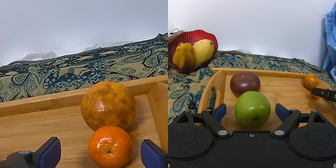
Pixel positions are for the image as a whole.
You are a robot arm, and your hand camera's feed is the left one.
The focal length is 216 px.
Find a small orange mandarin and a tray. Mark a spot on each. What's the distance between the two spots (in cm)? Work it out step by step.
Small orange mandarin: at (110, 147), depth: about 16.2 cm
Tray: at (17, 125), depth: about 25.2 cm
Gap across the image: about 11.2 cm
Depth gap = 25.2 - 16.2 = 9.0 cm
Total distance = sqrt(gap across the image^2 + depth gap^2) = sqrt(11.2^2 + 9.0^2) = 14.4 cm
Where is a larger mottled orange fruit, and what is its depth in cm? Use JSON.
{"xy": [109, 105], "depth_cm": 18.7}
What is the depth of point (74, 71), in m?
0.369
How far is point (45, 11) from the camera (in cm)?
49.3
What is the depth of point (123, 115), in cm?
18.7
